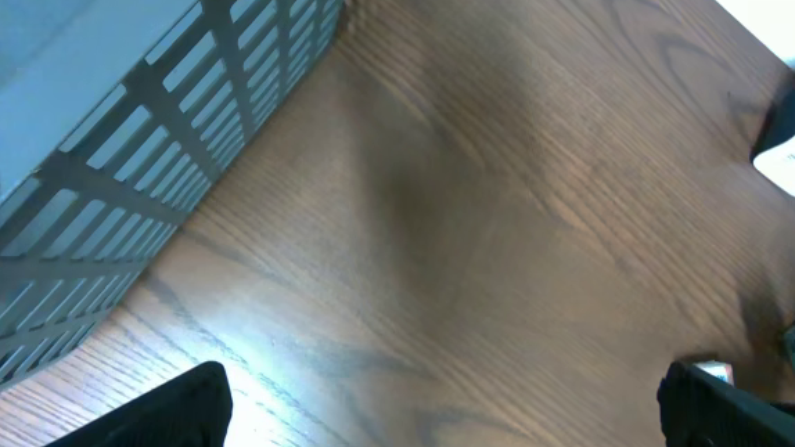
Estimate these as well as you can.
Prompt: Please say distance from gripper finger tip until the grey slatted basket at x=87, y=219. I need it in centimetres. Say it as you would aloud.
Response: Seventeen centimetres.

